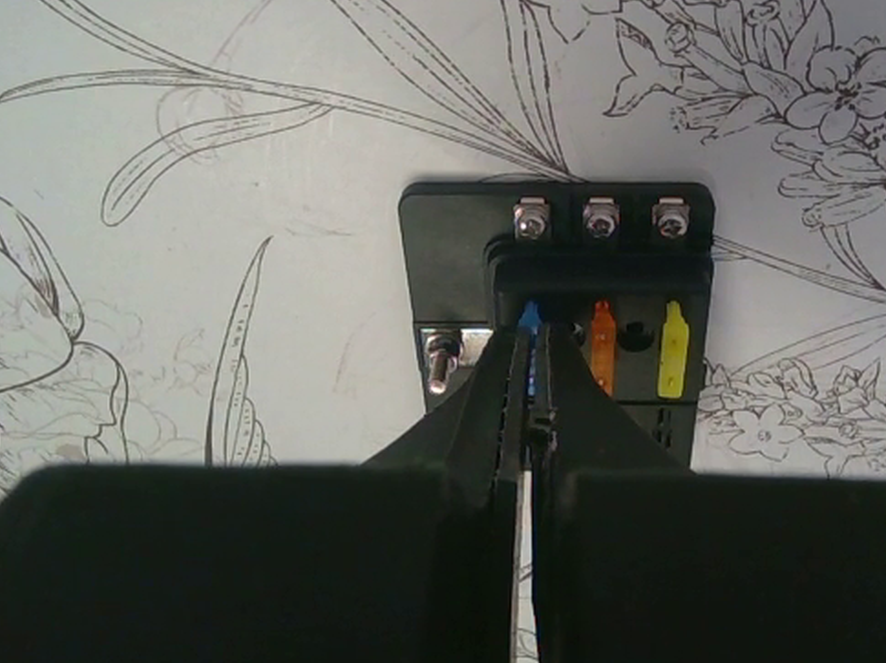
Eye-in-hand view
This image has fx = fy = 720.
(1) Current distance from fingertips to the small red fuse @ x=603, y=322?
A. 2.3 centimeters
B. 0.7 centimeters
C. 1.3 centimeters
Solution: A
